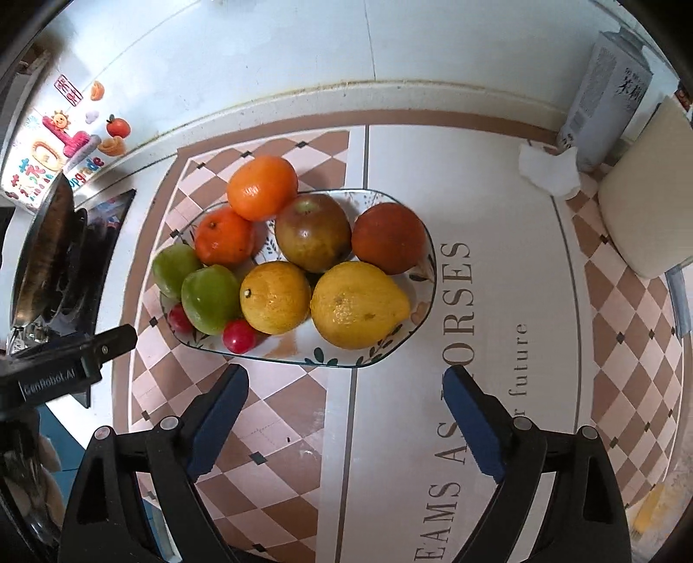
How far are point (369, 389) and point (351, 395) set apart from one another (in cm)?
1.6

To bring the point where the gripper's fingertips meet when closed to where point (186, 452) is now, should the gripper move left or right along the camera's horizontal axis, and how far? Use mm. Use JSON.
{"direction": "left", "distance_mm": 49}

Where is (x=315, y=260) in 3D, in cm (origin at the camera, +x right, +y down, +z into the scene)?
(-2.2, -2.6, 19.8)

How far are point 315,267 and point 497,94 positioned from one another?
33.5 centimetres

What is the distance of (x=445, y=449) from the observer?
186 millimetres

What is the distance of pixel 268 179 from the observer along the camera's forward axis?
0.648 feet

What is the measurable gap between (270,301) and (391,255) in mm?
91

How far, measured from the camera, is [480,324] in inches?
8.27

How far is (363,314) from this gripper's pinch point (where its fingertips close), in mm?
45

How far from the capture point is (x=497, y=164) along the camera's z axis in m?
0.252

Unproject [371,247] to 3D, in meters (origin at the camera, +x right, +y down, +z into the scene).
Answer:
(0.019, -0.033, 0.186)

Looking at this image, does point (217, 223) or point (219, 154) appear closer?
point (217, 223)

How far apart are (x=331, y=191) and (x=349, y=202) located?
0.021 metres

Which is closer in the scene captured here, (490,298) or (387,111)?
(490,298)

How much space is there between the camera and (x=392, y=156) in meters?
0.274

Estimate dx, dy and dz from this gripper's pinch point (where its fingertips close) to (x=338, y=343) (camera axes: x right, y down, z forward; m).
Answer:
(-0.006, -0.003, 0.049)

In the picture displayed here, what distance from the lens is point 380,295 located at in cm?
16.9

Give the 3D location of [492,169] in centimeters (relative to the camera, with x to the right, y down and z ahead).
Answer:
(17.1, -14.4, 25.1)

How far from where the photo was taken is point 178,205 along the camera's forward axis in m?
0.315

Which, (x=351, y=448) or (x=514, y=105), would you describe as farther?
(x=514, y=105)

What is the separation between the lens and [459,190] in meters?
0.249

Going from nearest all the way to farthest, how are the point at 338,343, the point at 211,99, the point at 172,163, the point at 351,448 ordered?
the point at 338,343 → the point at 351,448 → the point at 211,99 → the point at 172,163

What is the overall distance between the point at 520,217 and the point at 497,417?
0.789 feet

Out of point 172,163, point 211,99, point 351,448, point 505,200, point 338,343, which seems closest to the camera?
point 338,343

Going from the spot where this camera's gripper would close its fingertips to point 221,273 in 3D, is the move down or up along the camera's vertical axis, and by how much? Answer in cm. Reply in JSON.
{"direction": "up", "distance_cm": 5.4}

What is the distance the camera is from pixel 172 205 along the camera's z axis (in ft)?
1.044

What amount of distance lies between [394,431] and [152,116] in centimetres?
54.9
